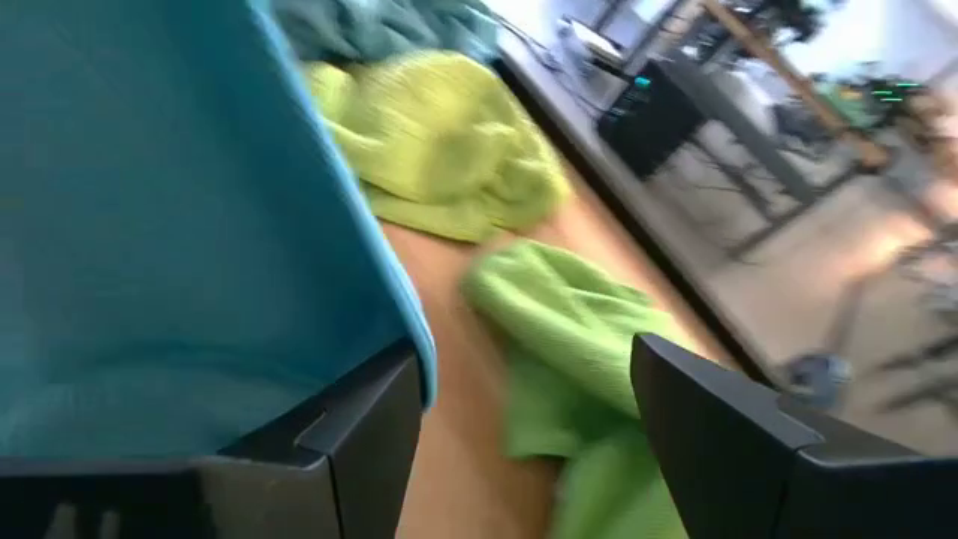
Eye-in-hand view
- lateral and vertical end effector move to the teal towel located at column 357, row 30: Left by 10.3 cm and up by 9.5 cm.
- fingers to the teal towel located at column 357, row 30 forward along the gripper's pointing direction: 28.2 cm.
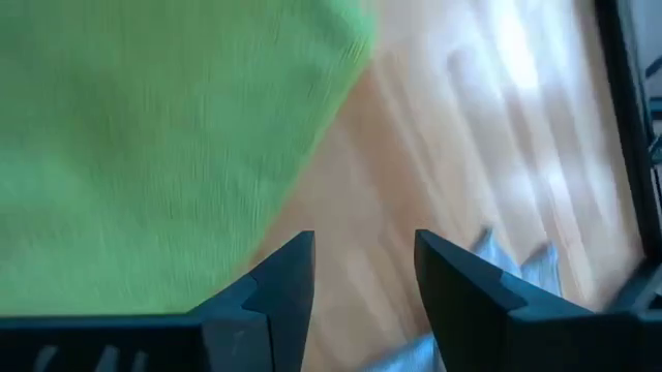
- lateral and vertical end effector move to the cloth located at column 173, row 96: Left by 8.9 cm and up by 4.0 cm.
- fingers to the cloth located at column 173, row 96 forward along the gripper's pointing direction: 7.0 cm.
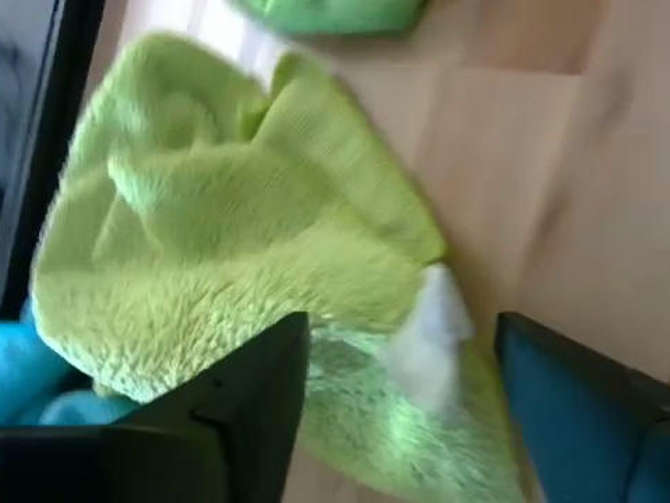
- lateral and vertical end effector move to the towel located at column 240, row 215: Left by 5.7 cm and up by 1.3 cm.
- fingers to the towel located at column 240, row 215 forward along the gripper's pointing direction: 6.3 cm.
